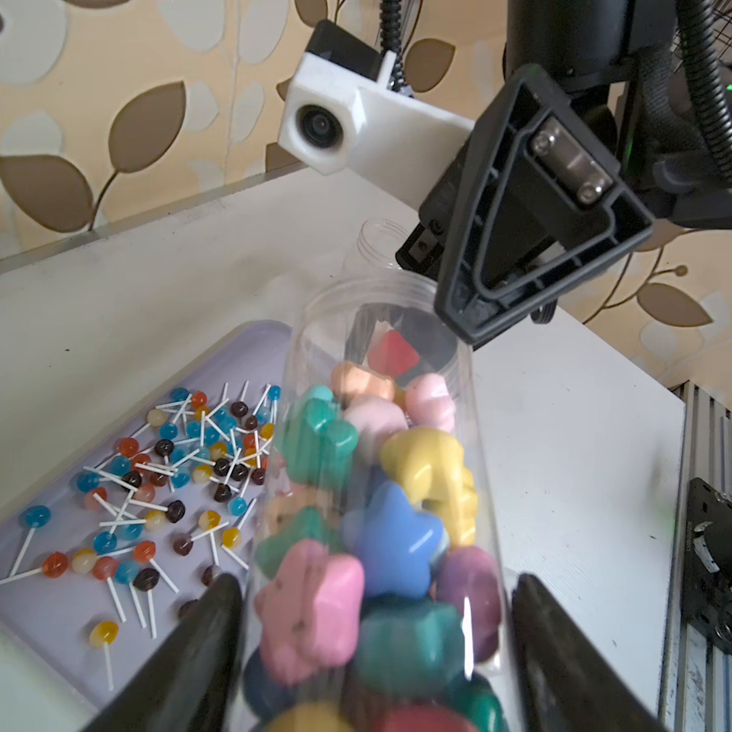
- the lilac tray at (48, 611) from gripper fingertips (millimetres): 293
